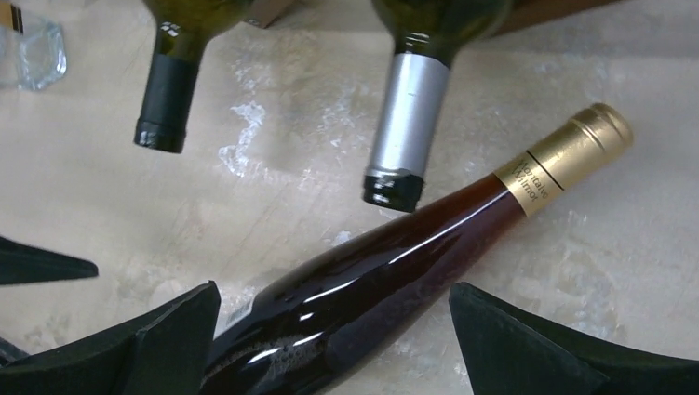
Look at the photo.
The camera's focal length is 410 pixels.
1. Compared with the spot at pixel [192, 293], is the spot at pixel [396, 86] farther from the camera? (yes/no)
yes
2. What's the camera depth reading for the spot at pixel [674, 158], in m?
approx. 0.222 m
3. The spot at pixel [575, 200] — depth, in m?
approx. 0.238 m
